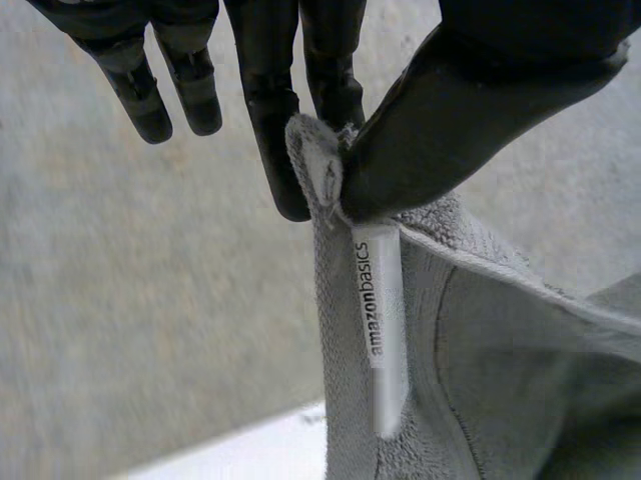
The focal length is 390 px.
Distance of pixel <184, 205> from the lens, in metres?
That's 0.554 metres.

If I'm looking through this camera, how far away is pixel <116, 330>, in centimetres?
About 51.5 centimetres.

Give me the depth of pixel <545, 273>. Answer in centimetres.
81.5 centimetres, roughly.

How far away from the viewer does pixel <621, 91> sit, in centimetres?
Close to 93.9 centimetres.

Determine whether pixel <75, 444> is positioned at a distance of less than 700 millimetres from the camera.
yes

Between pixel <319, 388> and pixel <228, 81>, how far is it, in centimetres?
It's about 49.1 centimetres.

